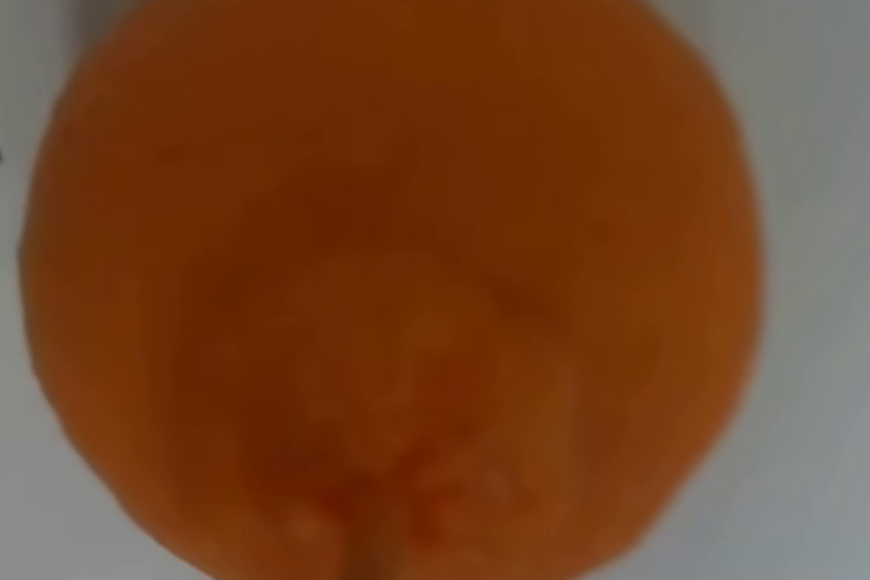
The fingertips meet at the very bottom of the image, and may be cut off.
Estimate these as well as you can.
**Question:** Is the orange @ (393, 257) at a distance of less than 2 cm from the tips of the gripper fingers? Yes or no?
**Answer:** no

